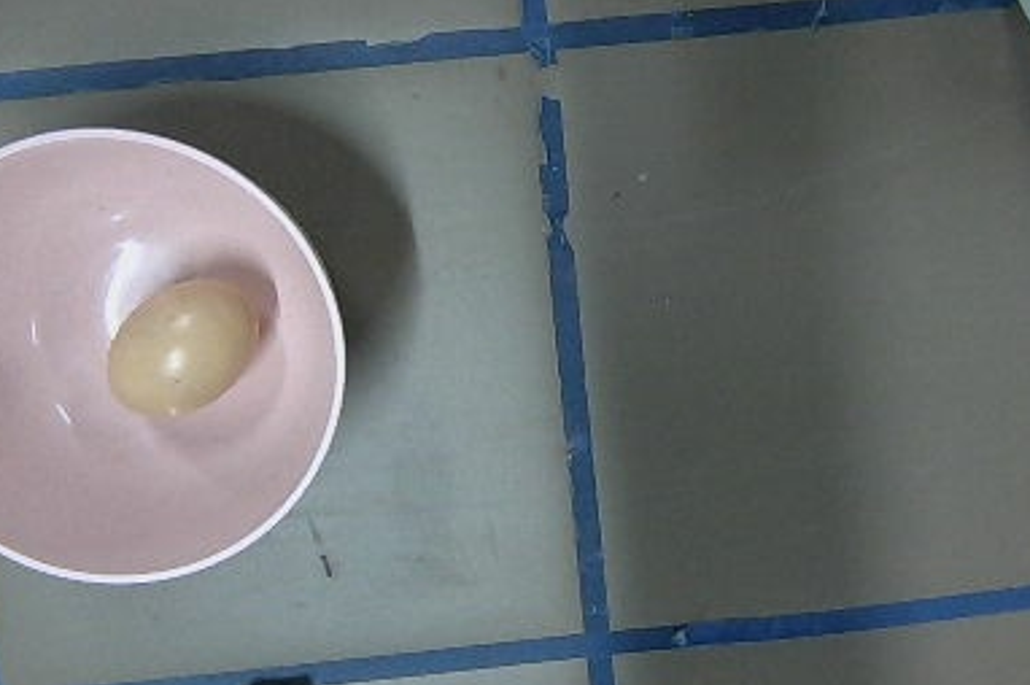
What would you say the width of the egg at x=182, y=349 is (cm)? Roughly is fine. Don't use digits. Six centimetres
How far back from the lens is the egg at x=182, y=349 (cm)? Roughly is fine. Don't use digits. Forty-three centimetres
